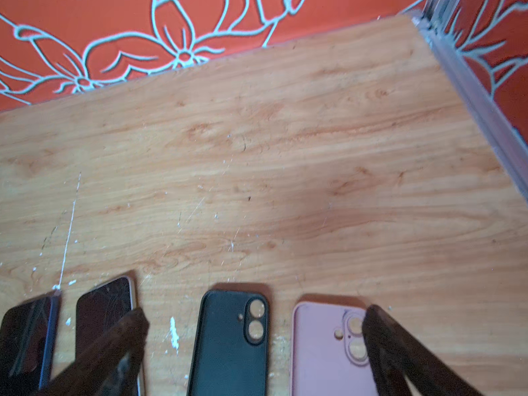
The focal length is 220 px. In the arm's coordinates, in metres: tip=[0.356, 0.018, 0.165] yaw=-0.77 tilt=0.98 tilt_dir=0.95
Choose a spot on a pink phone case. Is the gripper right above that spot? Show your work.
Pink phone case: pixel (326, 373)
Where the gripper would land: (288, 321)
Gap right in the picture: about 0.032 m
Gap up in the picture: about -0.037 m
Picture right, in the arm's axes = (cos(yaw), sin(yaw)) = (cos(-0.77), sin(-0.77)) = (0.718, -0.696)
Picture up, in the arm's axes = (-sin(yaw), cos(yaw)) = (0.696, 0.718)
Move = gap right * picture right + gap up * picture up = 0.032 * (0.718, -0.696) + (-0.037) * (0.696, 0.718) = (-0.003, -0.049) m
New position = tip + move = (0.356, 0.018) + (-0.003, -0.049) = (0.353, -0.031) m
Length of the move = sqrt((-0.003)^2 + (-0.049)^2) = 0.049 m
Lined up (within 0.02 m)? 0.049 >= 0.02, so no
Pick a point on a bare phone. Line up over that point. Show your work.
Bare phone: pixel (108, 302)
Where the gripper would land: (288, 321)
Gap right in the picture: about -0.202 m
Gap up in the picture: about 0.016 m
Picture right, in the arm's axes = (cos(yaw), sin(yaw)) = (cos(-0.77), sin(-0.77)) = (0.718, -0.696)
Picture up, in the arm's axes = (-sin(yaw), cos(yaw)) = (0.696, 0.718)
Move = gap right * picture right + gap up * picture up = -0.202 * (0.718, -0.696) + 0.016 * (0.696, 0.718) = (-0.134, 0.152) m
New position = tip + move = (0.356, 0.018) + (-0.134, 0.152) = (0.222, 0.170) m
Length of the move = sqrt((-0.134)^2 + 0.152^2) = 0.203 m
Lined up before the move (within 0.02 m)? 0.203 >= 0.02, so no
